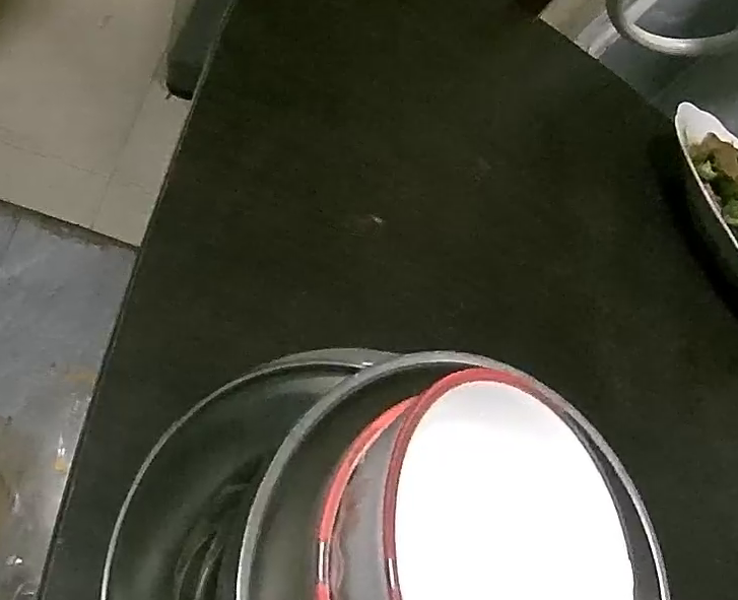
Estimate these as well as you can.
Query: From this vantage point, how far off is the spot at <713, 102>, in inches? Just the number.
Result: 29.9
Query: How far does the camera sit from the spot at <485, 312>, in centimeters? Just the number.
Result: 32.6
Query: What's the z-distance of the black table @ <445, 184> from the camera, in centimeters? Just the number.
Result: 35.9
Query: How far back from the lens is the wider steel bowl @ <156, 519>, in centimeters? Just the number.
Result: 17.4
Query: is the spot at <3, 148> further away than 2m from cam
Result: No
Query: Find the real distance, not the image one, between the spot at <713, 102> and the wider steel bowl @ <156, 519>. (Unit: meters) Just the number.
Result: 0.781
